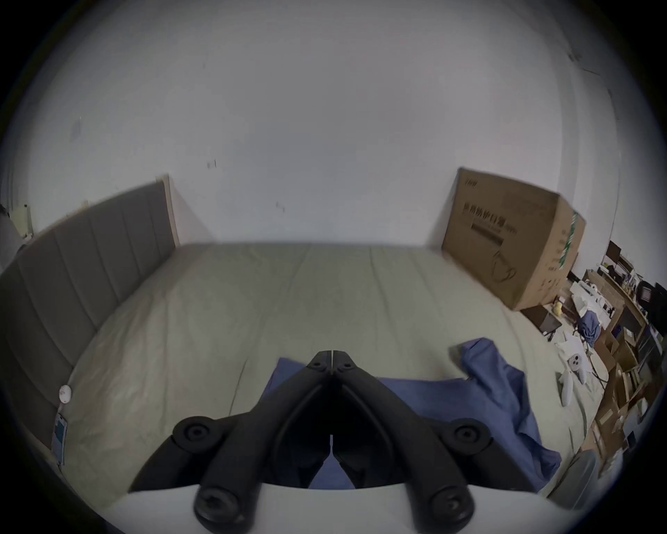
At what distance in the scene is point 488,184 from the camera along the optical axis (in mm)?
688

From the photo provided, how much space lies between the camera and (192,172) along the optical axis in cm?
71.9

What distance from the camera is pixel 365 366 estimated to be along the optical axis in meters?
0.383

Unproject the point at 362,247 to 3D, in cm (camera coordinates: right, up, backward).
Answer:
(13.9, 10.3, -96.1)

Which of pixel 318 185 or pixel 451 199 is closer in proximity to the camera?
pixel 318 185

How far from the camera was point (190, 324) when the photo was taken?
418 mm

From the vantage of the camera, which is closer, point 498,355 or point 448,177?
point 498,355

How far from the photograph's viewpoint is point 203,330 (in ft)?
1.354

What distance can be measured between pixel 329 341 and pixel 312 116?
2.839ft

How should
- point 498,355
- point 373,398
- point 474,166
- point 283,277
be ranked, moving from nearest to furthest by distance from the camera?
1. point 373,398
2. point 498,355
3. point 283,277
4. point 474,166

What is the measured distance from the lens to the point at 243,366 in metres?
0.350

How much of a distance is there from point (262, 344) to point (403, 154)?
95.9 centimetres

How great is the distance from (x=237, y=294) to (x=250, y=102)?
0.810 meters

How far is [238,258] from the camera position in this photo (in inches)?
30.06

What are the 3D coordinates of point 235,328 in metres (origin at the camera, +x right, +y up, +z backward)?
(-0.246, -0.150, -0.439)

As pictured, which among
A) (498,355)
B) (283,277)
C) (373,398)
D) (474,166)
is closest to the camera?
(373,398)

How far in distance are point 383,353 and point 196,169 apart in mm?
1059

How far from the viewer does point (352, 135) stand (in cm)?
74.9

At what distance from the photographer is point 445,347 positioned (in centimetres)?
42.9

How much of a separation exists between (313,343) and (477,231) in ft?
2.977

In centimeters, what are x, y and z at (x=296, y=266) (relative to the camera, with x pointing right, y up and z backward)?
(-14.2, 0.7, -74.1)

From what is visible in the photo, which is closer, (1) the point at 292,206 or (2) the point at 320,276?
(2) the point at 320,276

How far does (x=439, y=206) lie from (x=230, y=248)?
110.2 centimetres
